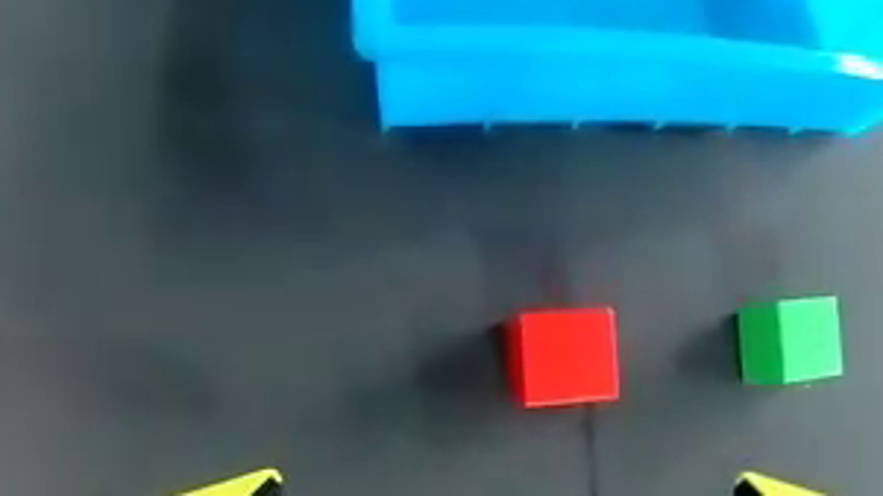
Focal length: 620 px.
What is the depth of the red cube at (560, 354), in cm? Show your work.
True span ≈ 3.0 cm
Edge pixels: (558, 308), (563, 405)
Apparent span = √((563 − 558)² + (405 − 308)²) = 97 px
Distance from the camera = focal length × true span ÷ apparent span = 620 × 3.0 ÷ 97 = 19.2 cm
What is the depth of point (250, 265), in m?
0.207
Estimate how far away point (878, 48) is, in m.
0.227
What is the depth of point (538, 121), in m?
0.229
